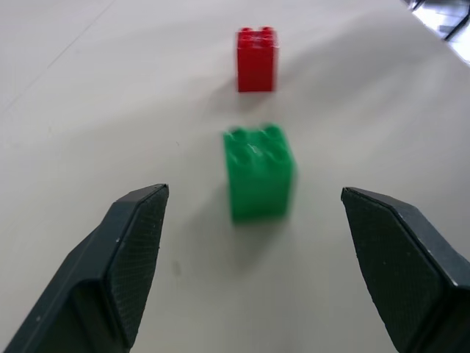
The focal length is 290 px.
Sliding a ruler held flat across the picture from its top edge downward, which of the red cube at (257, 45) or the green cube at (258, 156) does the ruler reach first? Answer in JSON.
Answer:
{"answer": "the red cube"}
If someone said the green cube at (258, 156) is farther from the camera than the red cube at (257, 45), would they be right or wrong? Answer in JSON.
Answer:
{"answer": "wrong"}
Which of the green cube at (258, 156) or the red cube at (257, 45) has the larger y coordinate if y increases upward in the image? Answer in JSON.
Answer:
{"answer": "the red cube"}
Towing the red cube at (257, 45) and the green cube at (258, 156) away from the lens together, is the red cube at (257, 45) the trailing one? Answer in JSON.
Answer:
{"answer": "no"}
